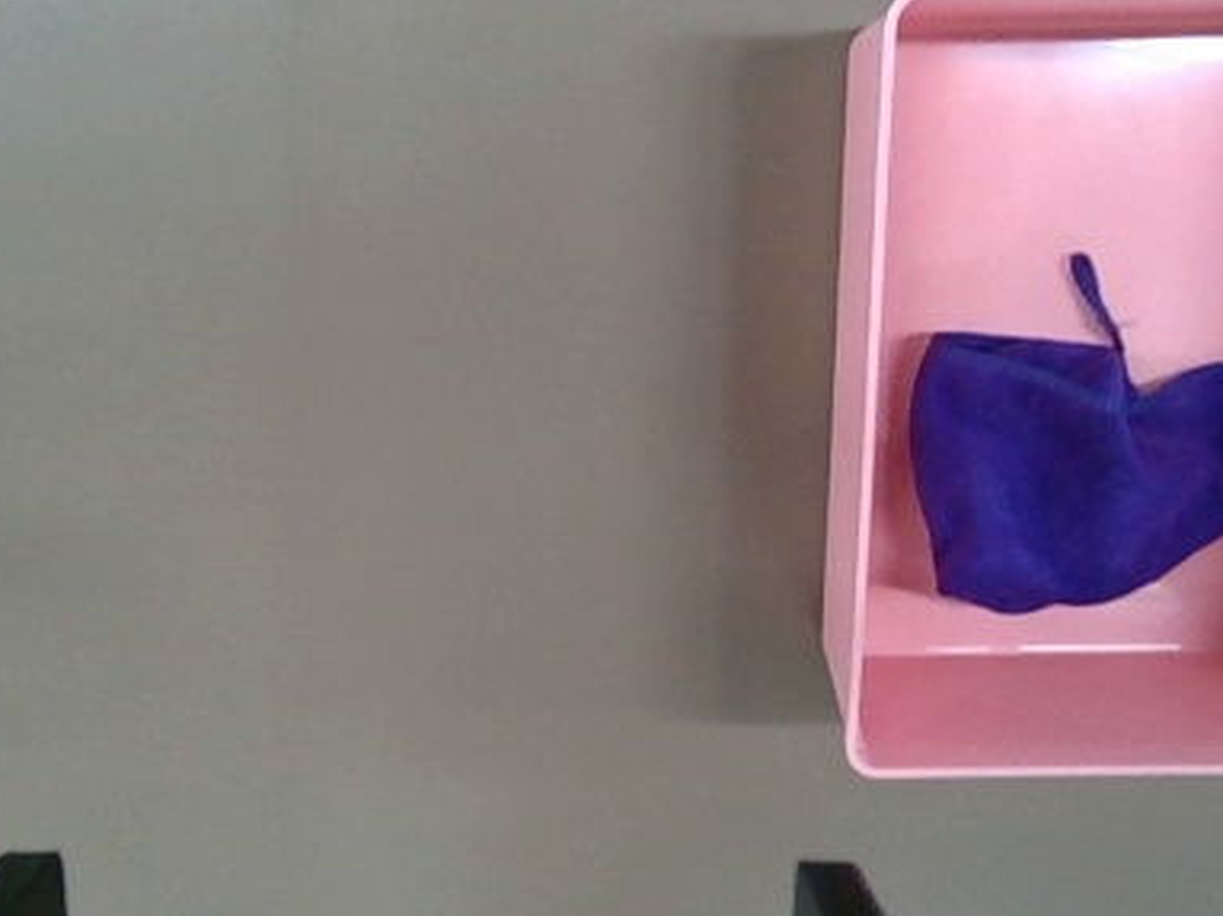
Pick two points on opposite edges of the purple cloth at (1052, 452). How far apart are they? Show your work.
True size ~ 15.3 cm
Opposite edges: (929, 525), (1204, 364)
Apparent size = sqrt((1204 - 929)**2 + (525 - 364)**2) = 319 px
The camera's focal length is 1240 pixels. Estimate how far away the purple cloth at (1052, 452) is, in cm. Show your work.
Depth = focal length * true size / apparent size = 1240 * 15.3 / 319 = 59.5 cm
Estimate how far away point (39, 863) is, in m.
0.143
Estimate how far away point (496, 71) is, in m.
0.549
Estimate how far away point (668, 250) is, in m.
0.569
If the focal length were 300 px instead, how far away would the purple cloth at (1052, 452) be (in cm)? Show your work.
Depth = focal length * true size / apparent size = 300 * 15.3 / 319 = 14.4 cm
